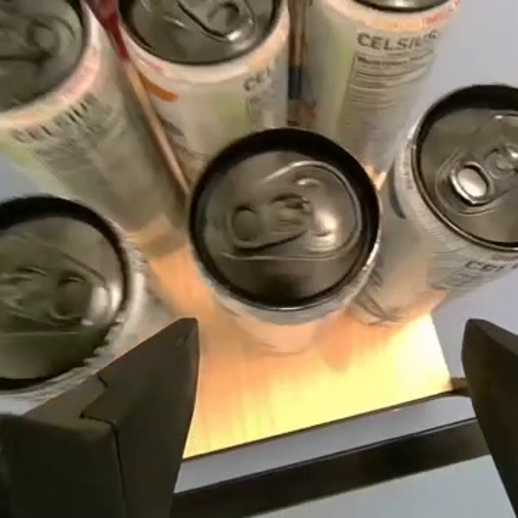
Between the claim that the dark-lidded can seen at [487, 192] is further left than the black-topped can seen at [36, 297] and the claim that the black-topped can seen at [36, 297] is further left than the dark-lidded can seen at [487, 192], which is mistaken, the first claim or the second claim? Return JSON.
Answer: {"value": "the first claim"}
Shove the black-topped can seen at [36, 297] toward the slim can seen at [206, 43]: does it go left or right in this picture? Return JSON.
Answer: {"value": "right"}
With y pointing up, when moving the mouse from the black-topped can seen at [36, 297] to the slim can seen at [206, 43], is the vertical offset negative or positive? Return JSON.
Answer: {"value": "positive"}
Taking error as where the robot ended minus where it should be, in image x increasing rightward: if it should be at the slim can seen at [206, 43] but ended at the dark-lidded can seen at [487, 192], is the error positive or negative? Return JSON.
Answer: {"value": "positive"}
